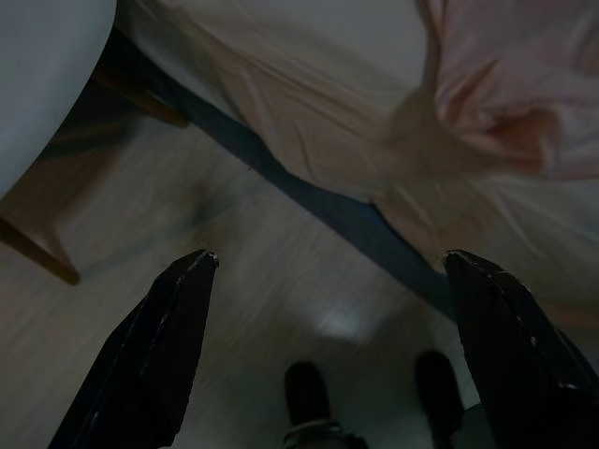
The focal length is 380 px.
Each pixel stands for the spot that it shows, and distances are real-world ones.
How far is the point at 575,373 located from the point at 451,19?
28.6 centimetres

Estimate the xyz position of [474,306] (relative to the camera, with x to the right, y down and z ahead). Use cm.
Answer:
(4.2, 2.0, 9.3)

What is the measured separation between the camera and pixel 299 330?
670 mm

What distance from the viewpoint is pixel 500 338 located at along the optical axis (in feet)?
0.267

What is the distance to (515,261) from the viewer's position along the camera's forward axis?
0.316m

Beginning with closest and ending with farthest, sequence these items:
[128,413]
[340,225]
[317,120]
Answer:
1. [128,413]
2. [317,120]
3. [340,225]

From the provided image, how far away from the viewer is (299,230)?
0.715m

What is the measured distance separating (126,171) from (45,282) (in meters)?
0.247

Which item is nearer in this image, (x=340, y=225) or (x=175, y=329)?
(x=175, y=329)

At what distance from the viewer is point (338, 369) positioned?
0.652 metres

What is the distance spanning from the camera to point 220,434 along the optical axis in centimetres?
61.6

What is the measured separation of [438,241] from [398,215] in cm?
4.9

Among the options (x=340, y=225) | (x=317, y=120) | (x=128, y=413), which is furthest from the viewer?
(x=340, y=225)

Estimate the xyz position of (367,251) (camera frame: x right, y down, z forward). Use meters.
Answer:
(0.103, 0.045, 0.611)

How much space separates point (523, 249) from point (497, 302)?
0.259 meters

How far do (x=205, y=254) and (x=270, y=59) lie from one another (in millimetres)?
326

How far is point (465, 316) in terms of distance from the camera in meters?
0.097

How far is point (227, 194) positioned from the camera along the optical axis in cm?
73.6

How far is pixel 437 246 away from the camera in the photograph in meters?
0.387

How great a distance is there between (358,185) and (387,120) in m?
0.078

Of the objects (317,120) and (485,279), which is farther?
(317,120)

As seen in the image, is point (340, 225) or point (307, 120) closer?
point (307, 120)

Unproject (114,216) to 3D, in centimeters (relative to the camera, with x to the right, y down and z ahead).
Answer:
(-35.7, -1.2, 72.0)
